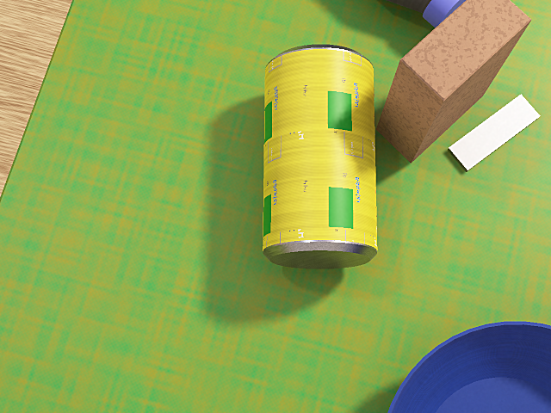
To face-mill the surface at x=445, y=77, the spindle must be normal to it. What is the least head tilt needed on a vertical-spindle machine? 0 deg
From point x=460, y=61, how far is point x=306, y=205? 11 centimetres
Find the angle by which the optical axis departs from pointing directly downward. 14 deg
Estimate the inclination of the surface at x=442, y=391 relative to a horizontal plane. 44 deg
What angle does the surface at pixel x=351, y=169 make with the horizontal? 30 deg
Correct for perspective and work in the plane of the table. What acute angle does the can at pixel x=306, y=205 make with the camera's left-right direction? 89 deg
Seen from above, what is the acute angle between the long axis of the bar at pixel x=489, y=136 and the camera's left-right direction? 37 deg
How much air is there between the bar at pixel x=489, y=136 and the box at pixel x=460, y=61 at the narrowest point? 1 centimetre
